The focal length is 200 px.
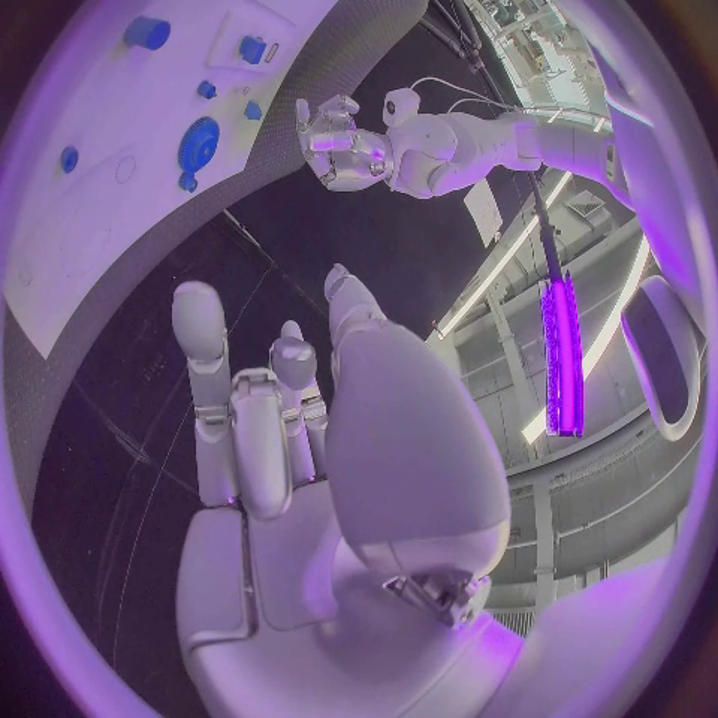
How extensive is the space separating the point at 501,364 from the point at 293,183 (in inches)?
116.87

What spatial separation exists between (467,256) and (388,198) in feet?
1.873

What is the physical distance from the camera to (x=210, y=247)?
2.367 ft

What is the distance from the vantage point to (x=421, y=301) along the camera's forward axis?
1.175 m

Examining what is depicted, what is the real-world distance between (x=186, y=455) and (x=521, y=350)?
3285 mm

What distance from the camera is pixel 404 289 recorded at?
112.6 centimetres

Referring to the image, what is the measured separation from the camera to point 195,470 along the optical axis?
1.769ft

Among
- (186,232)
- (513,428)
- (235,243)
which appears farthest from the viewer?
(513,428)

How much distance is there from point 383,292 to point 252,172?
34.87 inches

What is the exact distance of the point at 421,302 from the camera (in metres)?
1.178

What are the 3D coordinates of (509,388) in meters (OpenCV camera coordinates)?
(2.123, 0.325, 2.234)

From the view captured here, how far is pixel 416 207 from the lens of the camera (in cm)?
90.8

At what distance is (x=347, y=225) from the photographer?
931 mm

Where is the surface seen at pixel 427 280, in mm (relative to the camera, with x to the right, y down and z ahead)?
(441, -369, 1112)

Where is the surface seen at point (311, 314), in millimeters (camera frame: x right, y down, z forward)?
(-219, -187, 1061)

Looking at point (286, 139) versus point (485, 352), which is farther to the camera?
point (485, 352)

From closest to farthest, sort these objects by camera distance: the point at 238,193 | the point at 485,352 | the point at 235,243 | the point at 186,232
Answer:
the point at 186,232 < the point at 238,193 < the point at 235,243 < the point at 485,352

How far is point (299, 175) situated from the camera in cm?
79.0

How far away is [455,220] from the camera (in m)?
0.946

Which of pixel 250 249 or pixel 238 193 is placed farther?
pixel 250 249

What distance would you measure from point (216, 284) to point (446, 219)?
1.184 metres

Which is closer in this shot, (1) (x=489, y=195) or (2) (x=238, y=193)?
(2) (x=238, y=193)

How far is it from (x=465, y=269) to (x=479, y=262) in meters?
0.105
